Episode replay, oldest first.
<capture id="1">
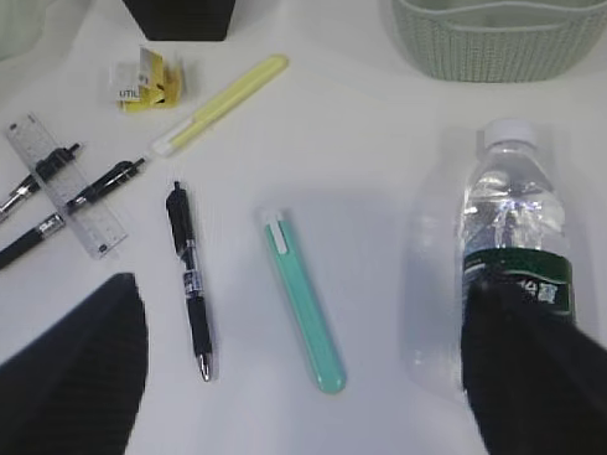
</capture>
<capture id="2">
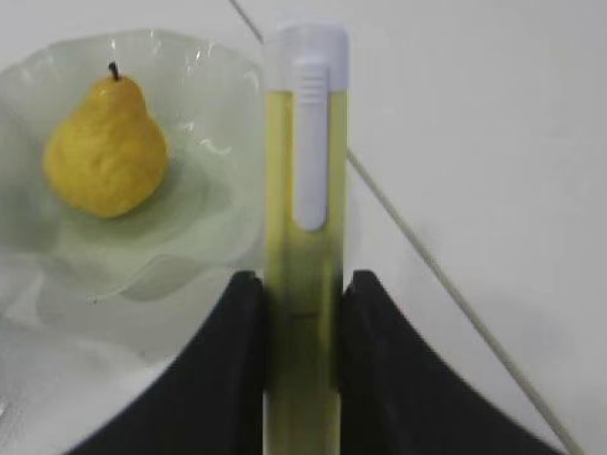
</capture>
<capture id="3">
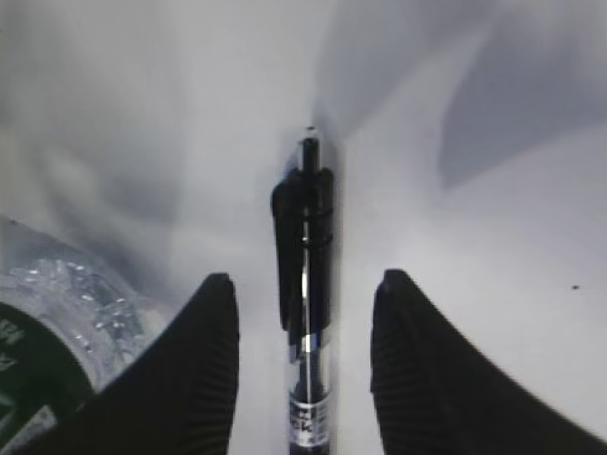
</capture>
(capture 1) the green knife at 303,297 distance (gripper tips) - 28 cm
